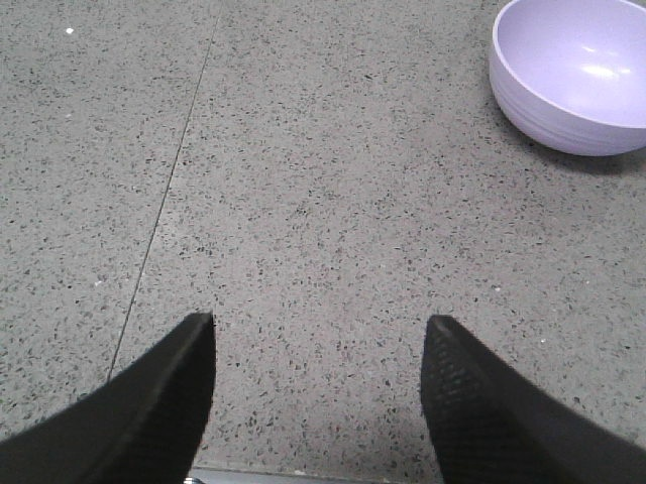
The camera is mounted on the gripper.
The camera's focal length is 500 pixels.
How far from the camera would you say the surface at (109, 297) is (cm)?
Close to 27.3 cm.
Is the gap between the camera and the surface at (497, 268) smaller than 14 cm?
No
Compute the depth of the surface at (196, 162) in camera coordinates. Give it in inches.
12.9 in.
